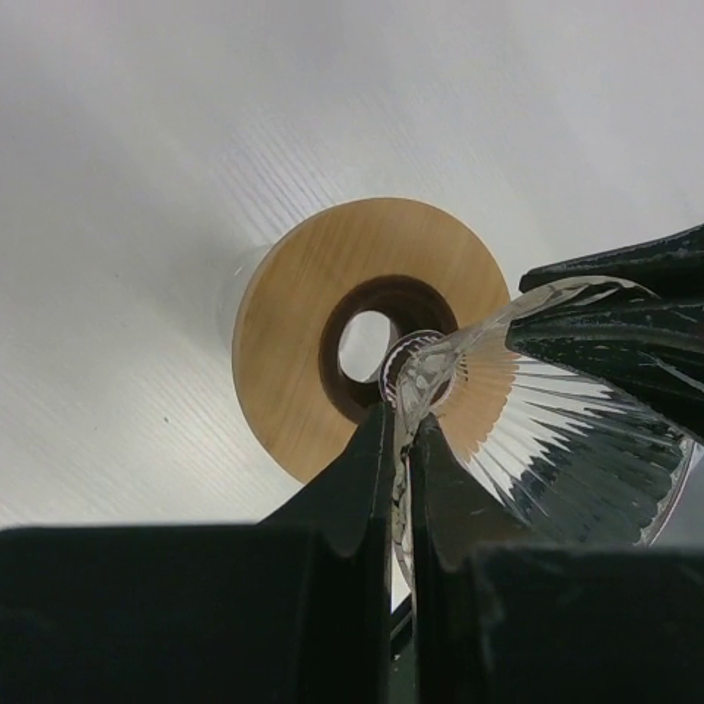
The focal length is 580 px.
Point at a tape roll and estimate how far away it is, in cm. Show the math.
Position in the image: (395, 257)
Edges: (242, 407), (453, 217)
Span in pixels = √((453 − 242)² + (407 − 217)²) = 284 px
Real span ≈ 11.0 cm
Depth = focal length × real span ÷ span in pixels = 580 × 11.0 ÷ 284 = 22.5 cm
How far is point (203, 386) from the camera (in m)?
0.331
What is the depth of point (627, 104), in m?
0.450
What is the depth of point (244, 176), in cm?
32.4
